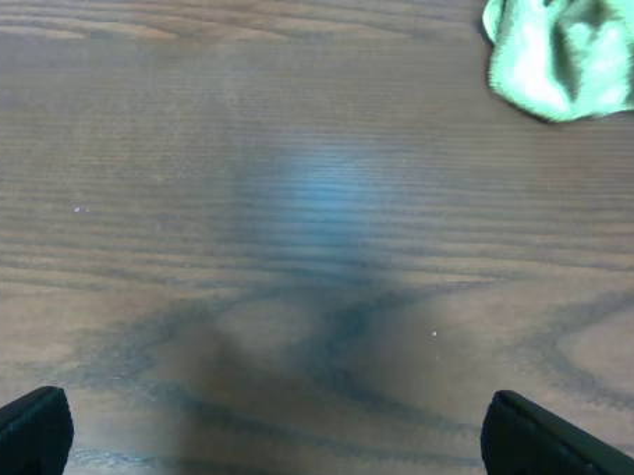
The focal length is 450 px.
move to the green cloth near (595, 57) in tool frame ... 20.4 cm to the right, 5.8 cm up, 23.8 cm forward
